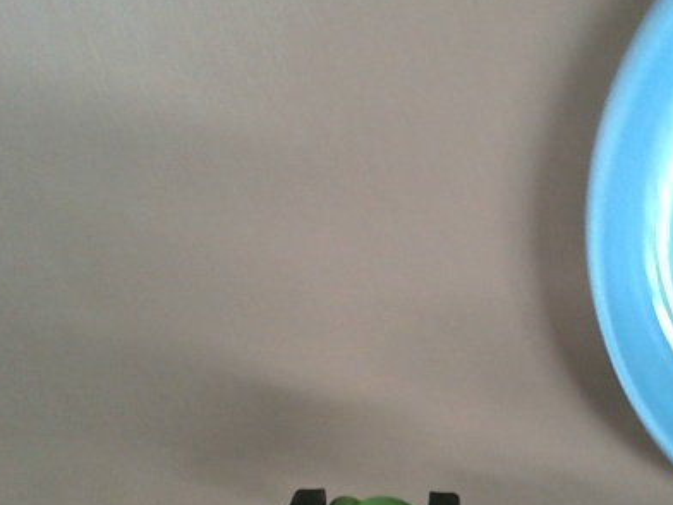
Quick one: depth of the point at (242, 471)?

220 mm

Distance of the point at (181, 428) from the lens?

221 mm

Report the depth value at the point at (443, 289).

205 mm

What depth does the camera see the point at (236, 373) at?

216 mm

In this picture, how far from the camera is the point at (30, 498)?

230 mm

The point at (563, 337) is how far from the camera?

203 mm

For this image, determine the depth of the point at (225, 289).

214 mm

